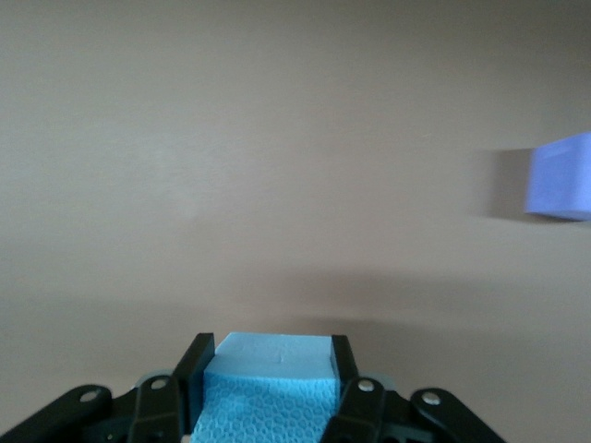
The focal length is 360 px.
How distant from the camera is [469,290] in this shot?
12.93 inches

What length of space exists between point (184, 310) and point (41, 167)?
188mm

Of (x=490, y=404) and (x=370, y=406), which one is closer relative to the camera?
(x=370, y=406)

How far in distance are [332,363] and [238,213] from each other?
21.1 centimetres

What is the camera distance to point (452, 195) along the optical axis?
32.8 centimetres

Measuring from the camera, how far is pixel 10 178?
329 mm

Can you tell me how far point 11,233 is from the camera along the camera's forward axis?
0.329m

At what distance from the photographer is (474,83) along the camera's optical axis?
1.075ft

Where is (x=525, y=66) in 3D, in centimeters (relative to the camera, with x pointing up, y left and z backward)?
(14.5, -21.1, -32.7)

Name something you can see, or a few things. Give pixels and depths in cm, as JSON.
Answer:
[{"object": "sky-blue block", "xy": [269, 392], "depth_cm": 12.7}]

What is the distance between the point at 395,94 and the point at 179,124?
20.1 cm

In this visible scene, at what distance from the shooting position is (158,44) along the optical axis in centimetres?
32.8

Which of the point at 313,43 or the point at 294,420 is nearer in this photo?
the point at 294,420

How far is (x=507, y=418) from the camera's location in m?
0.329

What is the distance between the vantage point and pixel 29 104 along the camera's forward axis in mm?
329

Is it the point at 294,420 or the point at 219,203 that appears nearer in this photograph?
the point at 294,420

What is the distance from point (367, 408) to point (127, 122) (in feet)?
1.060

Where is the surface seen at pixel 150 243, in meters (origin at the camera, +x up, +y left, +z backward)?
(-0.019, 0.136, -0.329)
